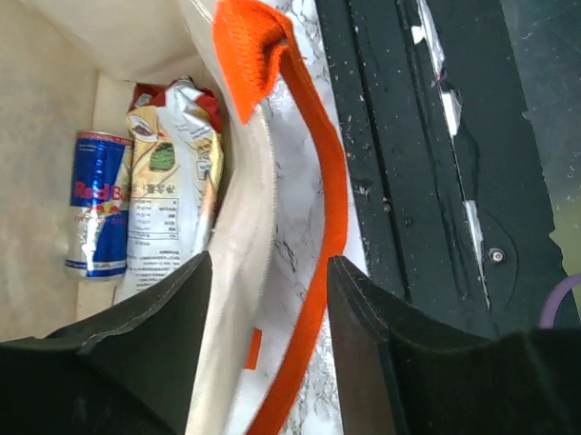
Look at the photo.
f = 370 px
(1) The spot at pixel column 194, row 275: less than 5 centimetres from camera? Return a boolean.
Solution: False
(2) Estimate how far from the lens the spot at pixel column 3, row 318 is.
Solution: 30.7 centimetres.
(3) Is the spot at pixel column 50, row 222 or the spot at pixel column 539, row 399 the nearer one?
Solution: The spot at pixel column 539, row 399.
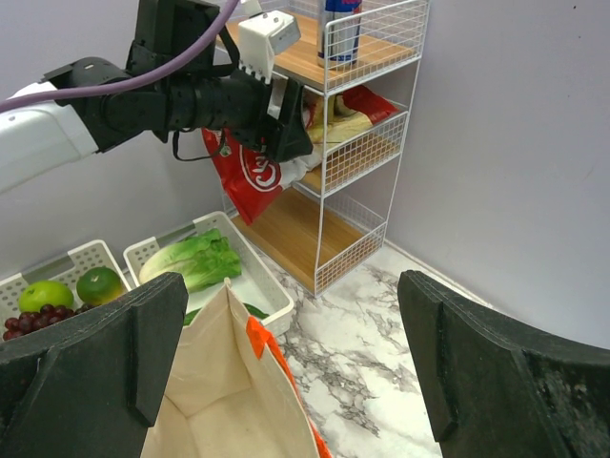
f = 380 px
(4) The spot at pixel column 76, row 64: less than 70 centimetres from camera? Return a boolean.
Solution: True
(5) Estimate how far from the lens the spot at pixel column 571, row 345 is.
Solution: 7.5 centimetres.
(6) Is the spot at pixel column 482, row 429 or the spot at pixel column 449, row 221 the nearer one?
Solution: The spot at pixel column 482, row 429.
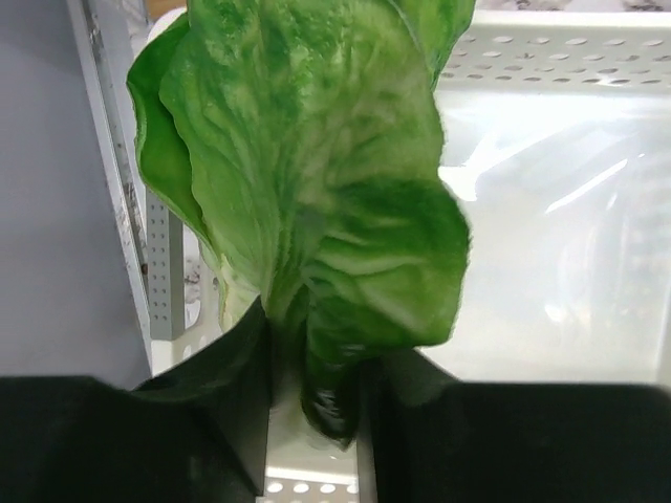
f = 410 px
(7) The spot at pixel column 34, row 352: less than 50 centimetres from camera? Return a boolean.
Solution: True
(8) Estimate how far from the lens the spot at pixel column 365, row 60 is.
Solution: 8.3 centimetres.
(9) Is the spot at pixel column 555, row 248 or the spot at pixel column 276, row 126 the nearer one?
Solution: The spot at pixel column 276, row 126.
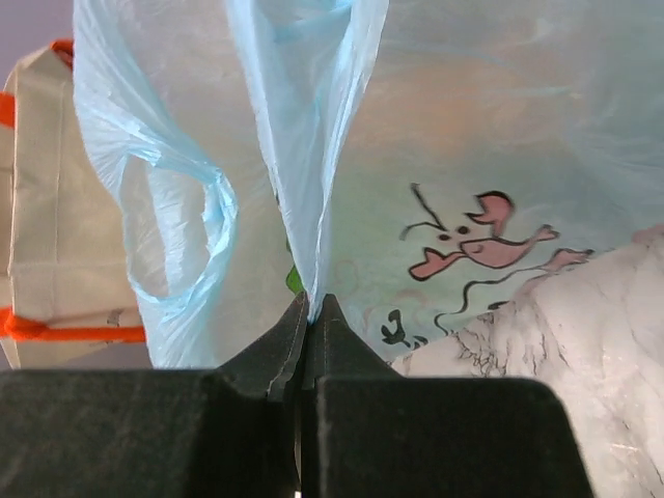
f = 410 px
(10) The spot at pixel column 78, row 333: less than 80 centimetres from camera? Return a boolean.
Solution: True
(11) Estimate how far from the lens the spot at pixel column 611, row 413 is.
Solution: 26.2 centimetres.
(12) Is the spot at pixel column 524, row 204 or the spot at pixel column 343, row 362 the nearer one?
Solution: The spot at pixel column 343, row 362.
